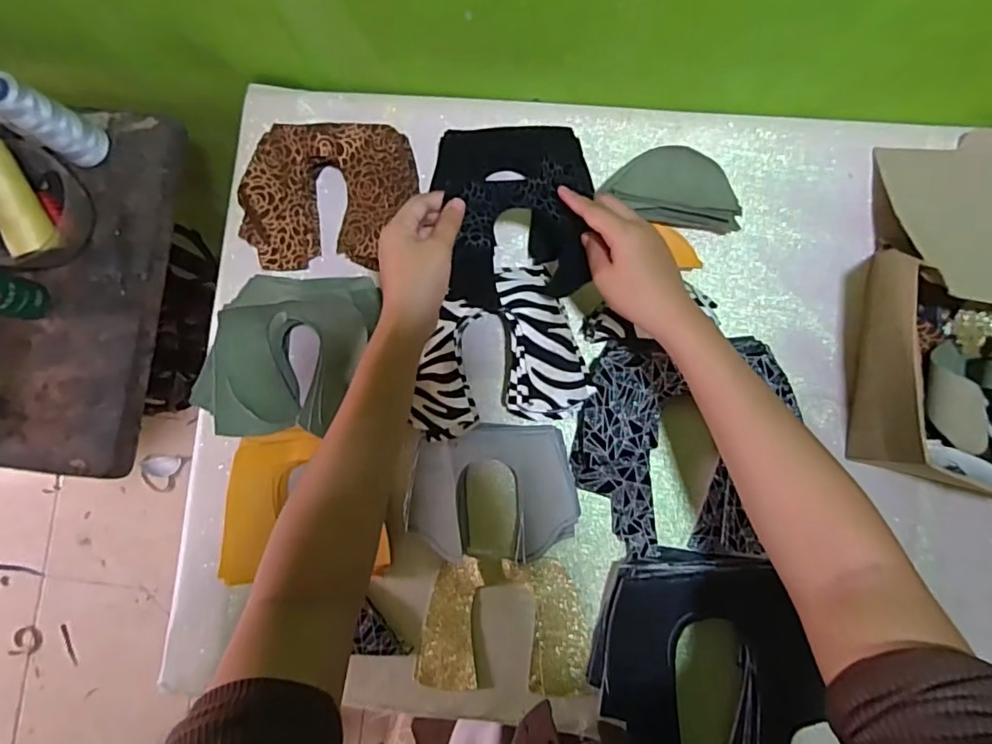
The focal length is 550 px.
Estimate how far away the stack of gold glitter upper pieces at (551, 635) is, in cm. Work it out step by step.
Edge pixels: (421, 636), (589, 636)
Physical span: about 15.8 cm
Span in pixels = 589 - 421 = 168 px
Depth = focal length * physical span / span in pixels = 550 * 15.8 / 168 = 51.7 cm
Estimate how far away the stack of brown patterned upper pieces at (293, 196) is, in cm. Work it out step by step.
Edge pixels: (236, 191), (417, 191)
Physical span: about 18.0 cm
Span in pixels = 417 - 236 = 181 px
Depth = focal length * physical span / span in pixels = 550 * 18.0 / 181 = 54.7 cm
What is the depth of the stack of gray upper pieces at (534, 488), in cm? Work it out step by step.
Edge pixels: (408, 501), (579, 501)
Physical span: about 16.1 cm
Span in pixels = 579 - 408 = 171 px
Depth = focal length * physical span / span in pixels = 550 * 16.1 / 171 = 51.8 cm
